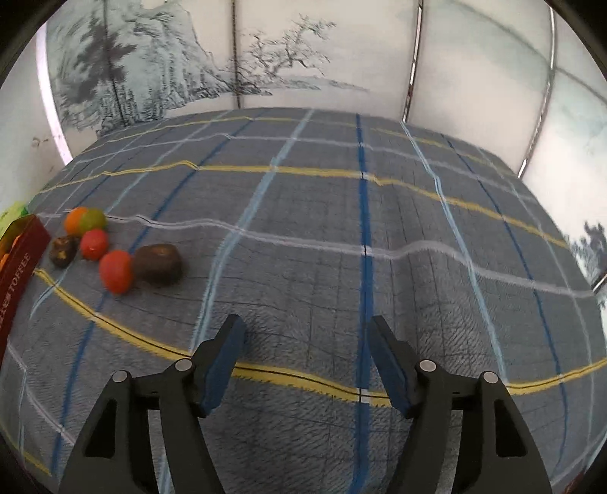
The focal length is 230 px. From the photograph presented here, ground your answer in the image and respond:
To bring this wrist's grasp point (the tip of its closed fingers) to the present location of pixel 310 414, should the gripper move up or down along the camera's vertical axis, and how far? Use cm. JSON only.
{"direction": "down", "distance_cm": 4.7}

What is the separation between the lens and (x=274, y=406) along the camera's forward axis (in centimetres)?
10.5

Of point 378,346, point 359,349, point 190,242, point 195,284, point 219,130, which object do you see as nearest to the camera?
point 378,346

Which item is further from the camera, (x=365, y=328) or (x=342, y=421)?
(x=365, y=328)

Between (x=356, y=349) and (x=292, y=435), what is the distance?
0.062 meters

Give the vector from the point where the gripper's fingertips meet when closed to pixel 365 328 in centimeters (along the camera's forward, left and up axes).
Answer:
(0.8, -3.6, -0.8)

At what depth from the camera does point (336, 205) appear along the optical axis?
0.216m

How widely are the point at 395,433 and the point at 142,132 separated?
730 millimetres

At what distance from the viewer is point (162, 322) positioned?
0.133 m

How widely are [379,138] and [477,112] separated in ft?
1.462

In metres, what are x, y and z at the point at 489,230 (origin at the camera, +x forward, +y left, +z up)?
(0.207, -0.215, 0.031)

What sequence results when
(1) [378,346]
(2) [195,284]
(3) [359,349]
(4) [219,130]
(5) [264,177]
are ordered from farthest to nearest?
(4) [219,130] → (5) [264,177] → (2) [195,284] → (3) [359,349] → (1) [378,346]

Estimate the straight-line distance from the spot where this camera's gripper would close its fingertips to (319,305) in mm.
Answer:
21

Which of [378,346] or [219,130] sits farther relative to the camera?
[219,130]

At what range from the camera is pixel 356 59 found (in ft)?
1.432

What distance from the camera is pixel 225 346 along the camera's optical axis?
0.278 feet

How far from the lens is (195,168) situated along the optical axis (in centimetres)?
26.8

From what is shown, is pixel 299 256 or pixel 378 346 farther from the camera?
pixel 299 256

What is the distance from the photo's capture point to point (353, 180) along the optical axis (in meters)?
0.249

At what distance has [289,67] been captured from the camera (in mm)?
484

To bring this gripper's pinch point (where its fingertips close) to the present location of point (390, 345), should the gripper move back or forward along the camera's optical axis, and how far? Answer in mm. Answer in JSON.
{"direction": "back", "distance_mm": 44}

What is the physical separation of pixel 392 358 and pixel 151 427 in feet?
0.456

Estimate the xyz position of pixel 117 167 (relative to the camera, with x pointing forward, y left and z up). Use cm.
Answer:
(30.5, 35.2, 16.8)

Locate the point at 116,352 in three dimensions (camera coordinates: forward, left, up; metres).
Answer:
(0.112, 0.132, -0.067)

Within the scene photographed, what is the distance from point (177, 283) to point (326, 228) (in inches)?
5.02

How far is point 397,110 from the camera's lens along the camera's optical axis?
20.38 inches

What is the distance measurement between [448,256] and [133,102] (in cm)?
99.6
